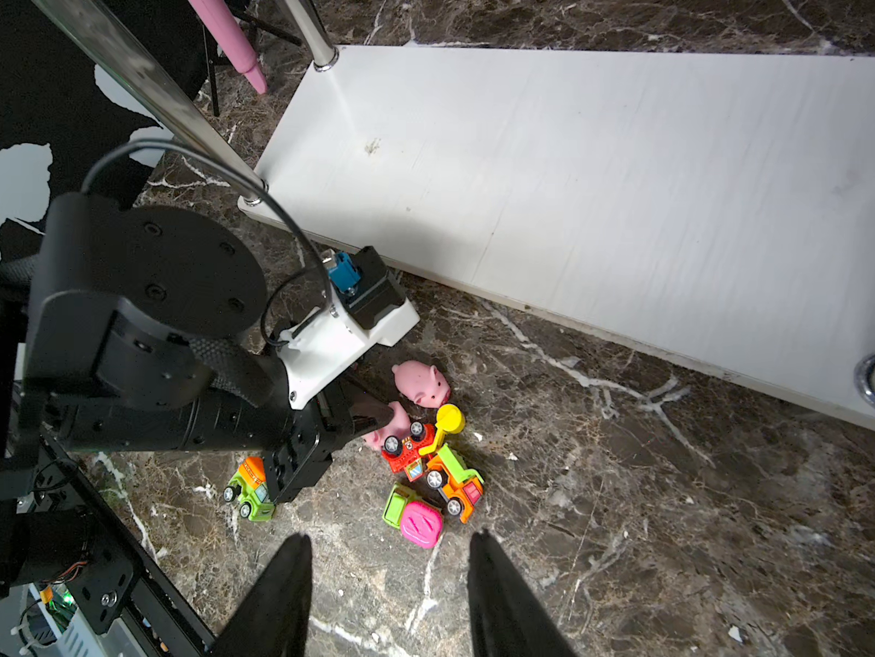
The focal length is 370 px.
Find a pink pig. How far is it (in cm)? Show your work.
Pixel: (423, 386)
Endpoints: (394, 377), (450, 392)
Size in pixels = √((450 - 394)² + (392 - 377)²) = 58 px
True size ≈ 4.7 cm
Depth = focal length · true size / size in pixels = 370 · 4.7 / 58 = 30.0 cm
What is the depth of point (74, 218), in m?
0.12
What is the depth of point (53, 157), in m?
0.53
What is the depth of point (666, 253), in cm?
22.7
